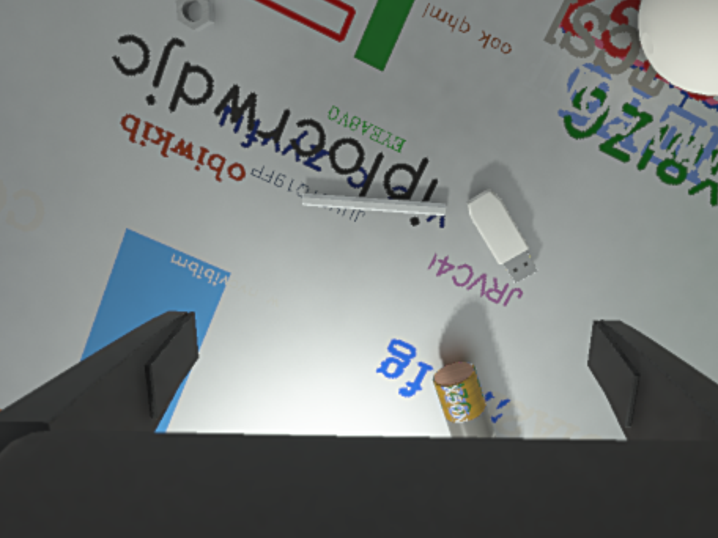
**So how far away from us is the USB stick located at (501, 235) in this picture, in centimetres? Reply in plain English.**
24.9 cm.

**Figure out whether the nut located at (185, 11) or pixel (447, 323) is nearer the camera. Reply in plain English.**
That would be the nut located at (185, 11).

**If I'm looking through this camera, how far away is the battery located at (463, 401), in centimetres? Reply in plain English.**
26.2 cm or so.

